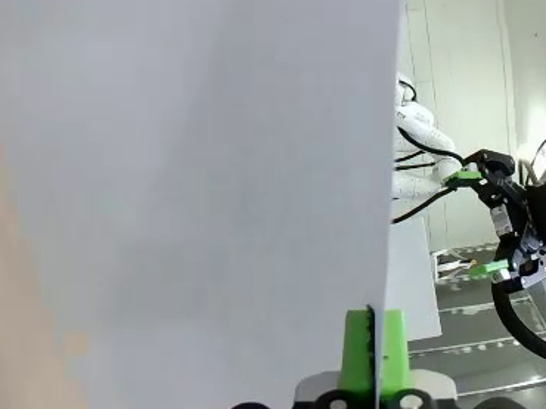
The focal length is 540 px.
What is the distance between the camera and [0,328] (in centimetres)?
30.9

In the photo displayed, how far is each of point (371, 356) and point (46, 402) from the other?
30.4cm

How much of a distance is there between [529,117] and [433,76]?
990mm

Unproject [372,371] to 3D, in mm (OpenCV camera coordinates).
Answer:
(22, 39, 117)

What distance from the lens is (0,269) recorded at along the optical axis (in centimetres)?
31.8

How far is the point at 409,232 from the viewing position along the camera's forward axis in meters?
2.363

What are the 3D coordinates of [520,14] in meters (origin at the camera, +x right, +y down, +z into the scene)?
(2.058, -1.607, 3.957)

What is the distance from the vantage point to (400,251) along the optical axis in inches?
91.64

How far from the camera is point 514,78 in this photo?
443.8cm

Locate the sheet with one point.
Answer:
[195,152]

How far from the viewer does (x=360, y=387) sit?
0.112 m

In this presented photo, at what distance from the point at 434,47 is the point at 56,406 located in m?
4.845

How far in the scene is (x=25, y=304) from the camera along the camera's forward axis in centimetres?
33.8

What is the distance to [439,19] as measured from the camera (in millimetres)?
4502
